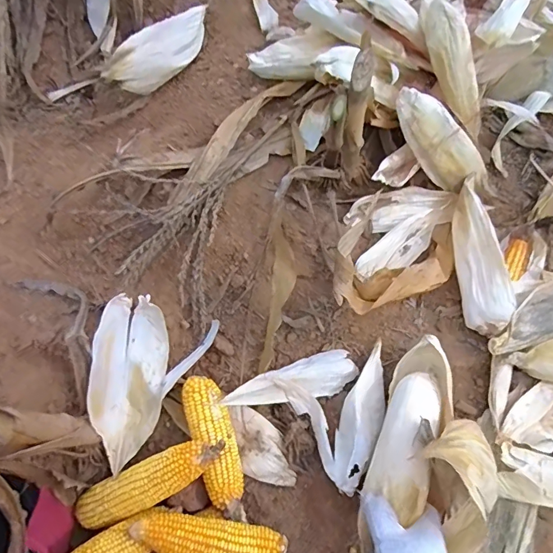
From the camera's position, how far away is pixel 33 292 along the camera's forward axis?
610mm

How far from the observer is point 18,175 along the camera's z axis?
734 mm

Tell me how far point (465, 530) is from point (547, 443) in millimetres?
209

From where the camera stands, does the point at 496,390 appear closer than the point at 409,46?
Yes

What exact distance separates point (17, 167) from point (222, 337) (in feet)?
1.54

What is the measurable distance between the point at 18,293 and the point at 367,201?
1.710 feet

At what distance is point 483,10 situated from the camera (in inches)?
28.51

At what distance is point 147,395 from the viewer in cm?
56.7

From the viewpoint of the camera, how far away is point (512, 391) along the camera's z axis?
57.9 centimetres

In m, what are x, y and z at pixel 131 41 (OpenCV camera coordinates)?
(-0.230, -0.372, 0.695)

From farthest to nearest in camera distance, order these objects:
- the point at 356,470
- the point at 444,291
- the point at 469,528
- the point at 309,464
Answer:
the point at 444,291
the point at 309,464
the point at 356,470
the point at 469,528

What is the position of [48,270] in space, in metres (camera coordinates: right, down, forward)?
(-0.331, -0.008, 0.627)

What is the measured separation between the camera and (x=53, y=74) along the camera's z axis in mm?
837

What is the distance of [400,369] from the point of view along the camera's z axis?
0.57 meters

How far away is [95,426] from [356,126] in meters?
0.51

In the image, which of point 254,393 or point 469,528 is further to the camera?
point 254,393

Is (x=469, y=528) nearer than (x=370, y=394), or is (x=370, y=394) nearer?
(x=469, y=528)

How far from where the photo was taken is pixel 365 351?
0.62 meters

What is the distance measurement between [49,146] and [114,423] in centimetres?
49.5

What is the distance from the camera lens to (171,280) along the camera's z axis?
608 millimetres

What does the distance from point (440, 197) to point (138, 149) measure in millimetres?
474

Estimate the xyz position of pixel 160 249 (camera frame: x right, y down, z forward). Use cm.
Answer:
(-15.6, -3.6, 58.0)

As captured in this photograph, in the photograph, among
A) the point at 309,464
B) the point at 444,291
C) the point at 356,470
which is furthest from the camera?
the point at 444,291
